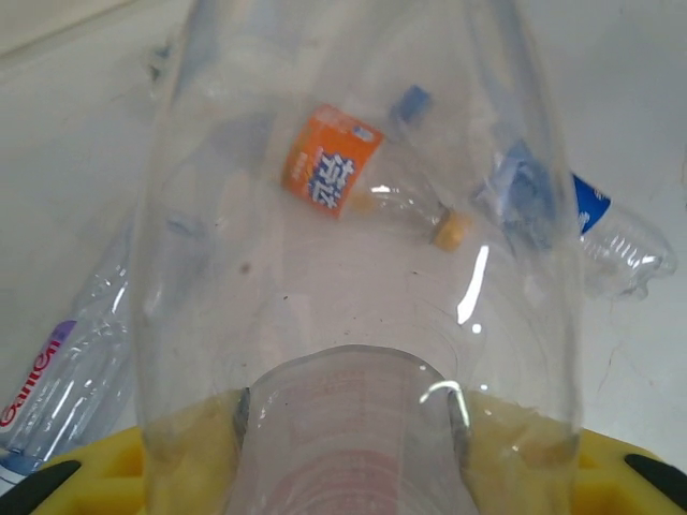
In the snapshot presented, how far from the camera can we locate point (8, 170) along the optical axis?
1.031 feet

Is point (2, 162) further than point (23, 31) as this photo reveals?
No

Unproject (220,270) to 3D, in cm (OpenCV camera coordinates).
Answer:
(-9.0, 1.0, 30.9)

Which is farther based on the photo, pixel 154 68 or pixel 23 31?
pixel 23 31

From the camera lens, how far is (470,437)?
73 millimetres

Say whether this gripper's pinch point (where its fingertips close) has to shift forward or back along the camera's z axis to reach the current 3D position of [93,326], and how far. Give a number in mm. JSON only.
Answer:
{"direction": "forward", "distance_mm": 148}

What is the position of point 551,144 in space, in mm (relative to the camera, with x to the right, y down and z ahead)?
(187, -102, 379)

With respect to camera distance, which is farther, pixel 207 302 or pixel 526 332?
pixel 526 332

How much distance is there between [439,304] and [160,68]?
26.3 centimetres

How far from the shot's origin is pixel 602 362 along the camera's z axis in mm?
320

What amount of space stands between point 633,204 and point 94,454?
43.2 cm

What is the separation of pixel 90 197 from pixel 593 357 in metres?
0.400

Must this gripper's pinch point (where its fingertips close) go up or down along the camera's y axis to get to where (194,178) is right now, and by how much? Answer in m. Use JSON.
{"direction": "up", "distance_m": 0.095}

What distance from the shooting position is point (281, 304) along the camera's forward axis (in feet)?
1.006

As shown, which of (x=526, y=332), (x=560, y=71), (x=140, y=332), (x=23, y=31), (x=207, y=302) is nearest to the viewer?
(x=140, y=332)

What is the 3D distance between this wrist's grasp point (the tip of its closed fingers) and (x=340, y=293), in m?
0.218

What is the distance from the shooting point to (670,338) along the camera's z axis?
333 mm

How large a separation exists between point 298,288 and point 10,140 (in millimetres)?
252

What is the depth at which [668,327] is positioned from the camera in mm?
335

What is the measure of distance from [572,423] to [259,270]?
9.93 inches

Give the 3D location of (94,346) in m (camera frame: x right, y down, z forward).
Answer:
(-0.144, 0.051, 0.241)

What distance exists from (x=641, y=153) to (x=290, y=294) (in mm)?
349

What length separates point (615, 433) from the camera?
30.3 centimetres

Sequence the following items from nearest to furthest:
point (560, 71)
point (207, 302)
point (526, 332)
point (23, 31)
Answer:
point (207, 302) < point (526, 332) < point (23, 31) < point (560, 71)

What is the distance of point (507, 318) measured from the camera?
0.322m

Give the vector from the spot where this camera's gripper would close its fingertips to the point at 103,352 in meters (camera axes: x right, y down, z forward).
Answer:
(-0.143, 0.021, 0.152)

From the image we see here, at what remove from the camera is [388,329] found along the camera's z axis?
309 mm
